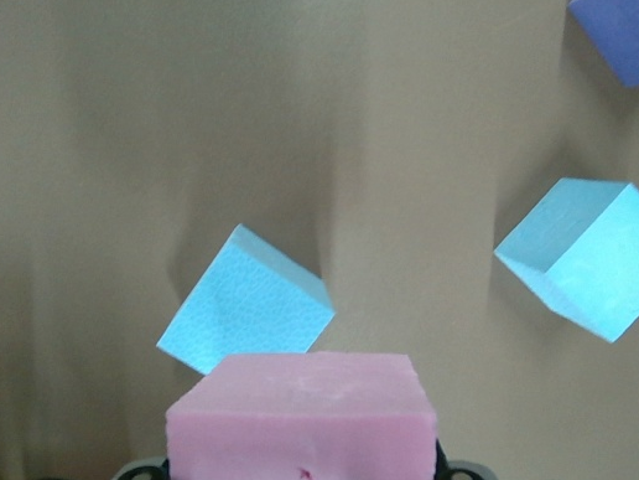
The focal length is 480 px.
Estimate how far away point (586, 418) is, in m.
0.332
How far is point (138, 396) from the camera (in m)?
0.284
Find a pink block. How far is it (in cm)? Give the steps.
Pixel: (304, 455)
Opposite edges: (169, 456), (435, 456)
Span in the image = 435 - 169 = 266 px
True span ≈ 6.2 cm
Depth = focal length × true span / span in the image = 480 × 6.2 / 266 = 11.2 cm
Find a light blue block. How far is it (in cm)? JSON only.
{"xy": [595, 251], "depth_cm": 24.0}
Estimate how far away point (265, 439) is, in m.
0.108
